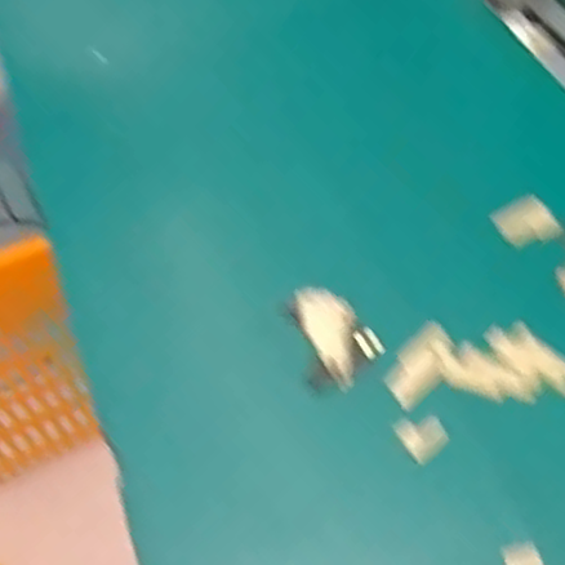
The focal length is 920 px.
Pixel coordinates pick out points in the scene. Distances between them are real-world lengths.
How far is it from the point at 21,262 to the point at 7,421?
0.26m

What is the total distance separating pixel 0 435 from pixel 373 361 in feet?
2.73

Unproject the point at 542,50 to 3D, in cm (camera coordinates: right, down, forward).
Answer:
(15.7, -14.0, 54.4)

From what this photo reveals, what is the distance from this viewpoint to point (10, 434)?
45.47 inches

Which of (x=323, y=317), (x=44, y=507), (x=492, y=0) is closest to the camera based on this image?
(x=323, y=317)

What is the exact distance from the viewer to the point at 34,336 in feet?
3.49

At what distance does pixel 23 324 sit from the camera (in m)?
1.04

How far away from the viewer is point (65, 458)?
1200mm

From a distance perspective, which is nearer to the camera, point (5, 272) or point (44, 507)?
point (5, 272)

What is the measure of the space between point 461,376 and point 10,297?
69.4 cm

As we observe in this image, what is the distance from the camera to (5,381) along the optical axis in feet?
3.59

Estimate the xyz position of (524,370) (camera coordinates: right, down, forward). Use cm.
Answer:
(10.9, 4.0, 40.8)

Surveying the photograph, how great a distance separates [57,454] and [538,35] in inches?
34.48

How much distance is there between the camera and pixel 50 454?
47.31 inches

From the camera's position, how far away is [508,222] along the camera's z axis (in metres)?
0.46

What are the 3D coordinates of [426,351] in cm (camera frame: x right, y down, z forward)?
(6.6, 3.1, 41.7)

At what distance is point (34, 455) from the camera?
1187 mm

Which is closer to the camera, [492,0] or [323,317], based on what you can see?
[323,317]

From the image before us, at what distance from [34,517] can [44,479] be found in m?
0.05

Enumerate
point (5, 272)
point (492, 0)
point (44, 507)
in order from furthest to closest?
point (44, 507)
point (5, 272)
point (492, 0)

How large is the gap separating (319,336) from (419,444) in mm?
70

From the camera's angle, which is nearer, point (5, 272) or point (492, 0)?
point (492, 0)

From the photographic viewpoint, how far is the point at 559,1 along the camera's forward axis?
0.57 m
